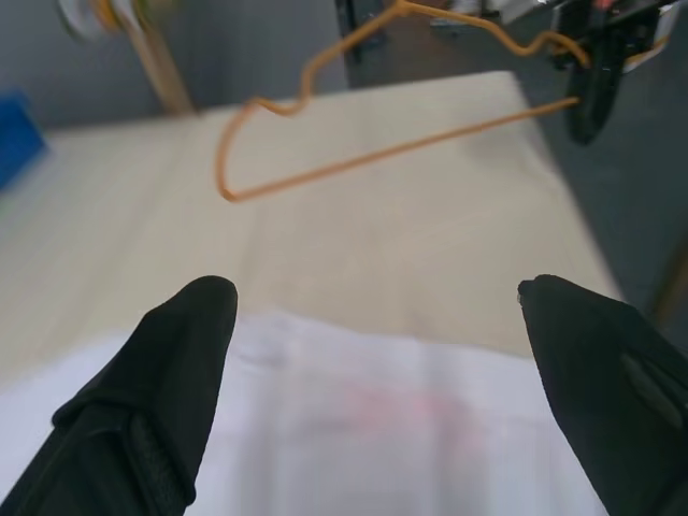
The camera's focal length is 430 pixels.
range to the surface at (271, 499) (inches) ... 7.3
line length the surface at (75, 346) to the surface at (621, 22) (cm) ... 43.0
